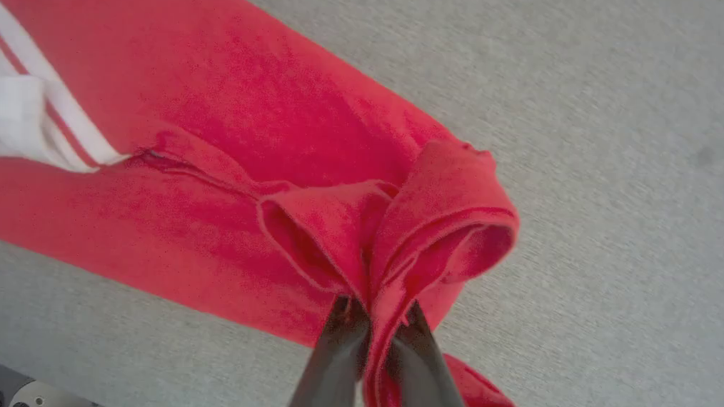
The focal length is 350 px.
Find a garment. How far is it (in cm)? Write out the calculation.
Pixel: (210, 223)
Opposite edges: (134, 286), (266, 14)
Span in pixels = sqrt((266 - 134)^2 + (286 - 14)^2) = 302 px
Physical span ≈ 14.9 cm
Depth = focal length * physical span / span in pixels = 350 * 14.9 / 302 = 17.3 cm
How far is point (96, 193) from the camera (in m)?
0.167
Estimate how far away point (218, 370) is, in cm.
18.9
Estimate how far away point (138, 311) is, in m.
0.183
